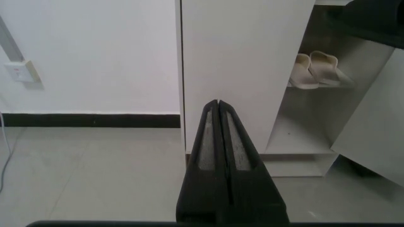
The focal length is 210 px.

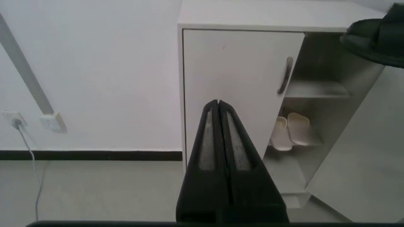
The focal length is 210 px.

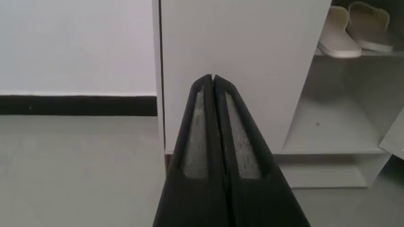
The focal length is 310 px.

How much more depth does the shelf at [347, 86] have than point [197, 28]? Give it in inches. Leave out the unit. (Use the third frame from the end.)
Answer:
7.2
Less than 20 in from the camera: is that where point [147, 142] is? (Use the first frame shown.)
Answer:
No
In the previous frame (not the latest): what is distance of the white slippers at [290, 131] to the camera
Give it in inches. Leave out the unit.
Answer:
28.6
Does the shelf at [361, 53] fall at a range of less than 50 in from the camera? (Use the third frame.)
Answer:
Yes
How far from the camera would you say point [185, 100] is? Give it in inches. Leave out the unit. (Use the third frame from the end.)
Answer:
18.7
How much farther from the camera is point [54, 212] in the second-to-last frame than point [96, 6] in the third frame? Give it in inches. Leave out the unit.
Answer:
7.0
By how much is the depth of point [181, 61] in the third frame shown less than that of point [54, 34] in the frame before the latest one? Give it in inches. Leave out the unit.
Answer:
7.4
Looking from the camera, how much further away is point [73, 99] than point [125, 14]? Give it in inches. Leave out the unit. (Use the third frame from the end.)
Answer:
7.3
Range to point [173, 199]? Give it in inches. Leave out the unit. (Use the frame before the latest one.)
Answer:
35.1
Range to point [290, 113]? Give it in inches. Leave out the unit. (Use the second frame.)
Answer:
29.8
